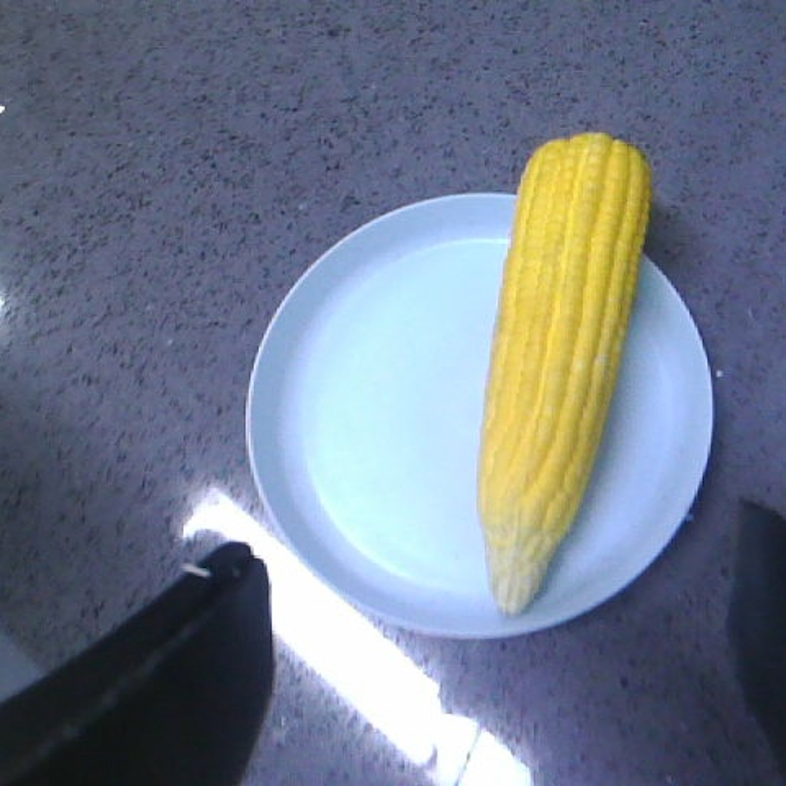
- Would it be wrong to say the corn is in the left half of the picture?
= yes
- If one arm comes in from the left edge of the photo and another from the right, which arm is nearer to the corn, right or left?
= right
